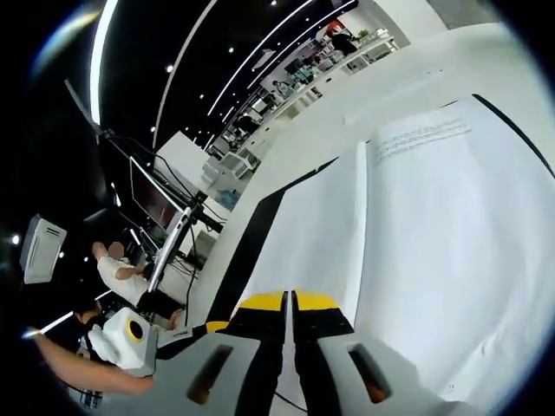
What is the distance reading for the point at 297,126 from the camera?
0.717 meters

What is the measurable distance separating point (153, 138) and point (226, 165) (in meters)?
2.007

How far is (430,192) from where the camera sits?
0.110 metres

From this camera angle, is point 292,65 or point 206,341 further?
point 292,65

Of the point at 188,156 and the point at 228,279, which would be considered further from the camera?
the point at 188,156

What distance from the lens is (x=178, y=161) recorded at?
3657 mm

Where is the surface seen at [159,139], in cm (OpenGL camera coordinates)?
(-296.0, 171.0, -336.6)

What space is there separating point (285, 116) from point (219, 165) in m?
1.599

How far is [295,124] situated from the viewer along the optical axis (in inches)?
31.45

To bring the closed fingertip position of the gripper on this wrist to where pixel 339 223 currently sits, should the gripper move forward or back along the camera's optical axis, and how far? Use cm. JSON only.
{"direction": "forward", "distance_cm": 5.5}

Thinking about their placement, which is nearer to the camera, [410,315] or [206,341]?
[206,341]

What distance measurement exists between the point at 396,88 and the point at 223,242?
582mm

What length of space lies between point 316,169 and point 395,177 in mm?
185

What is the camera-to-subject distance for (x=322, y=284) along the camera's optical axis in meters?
0.149

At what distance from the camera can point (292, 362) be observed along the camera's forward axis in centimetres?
11.2

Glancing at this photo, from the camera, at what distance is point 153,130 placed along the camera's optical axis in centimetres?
286.0

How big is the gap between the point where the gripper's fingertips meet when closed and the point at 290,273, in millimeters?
68

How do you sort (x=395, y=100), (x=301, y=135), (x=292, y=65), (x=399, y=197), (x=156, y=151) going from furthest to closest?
(x=292, y=65) → (x=156, y=151) → (x=301, y=135) → (x=395, y=100) → (x=399, y=197)

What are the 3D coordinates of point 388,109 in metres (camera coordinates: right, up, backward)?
(0.185, 0.183, -0.251)

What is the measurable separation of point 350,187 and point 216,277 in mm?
332

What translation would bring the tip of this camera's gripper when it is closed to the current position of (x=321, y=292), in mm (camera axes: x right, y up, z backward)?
(27, -7, -19)

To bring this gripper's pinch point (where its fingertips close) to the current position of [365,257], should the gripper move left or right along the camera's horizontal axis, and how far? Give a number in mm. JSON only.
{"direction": "right", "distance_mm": 59}

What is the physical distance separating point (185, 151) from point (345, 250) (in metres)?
4.721

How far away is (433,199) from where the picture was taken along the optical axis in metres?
0.105

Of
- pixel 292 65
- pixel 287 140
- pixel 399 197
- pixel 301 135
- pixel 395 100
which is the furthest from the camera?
pixel 292 65

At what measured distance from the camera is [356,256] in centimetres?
13.7

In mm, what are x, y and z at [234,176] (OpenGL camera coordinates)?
(-932, 662, -3280)
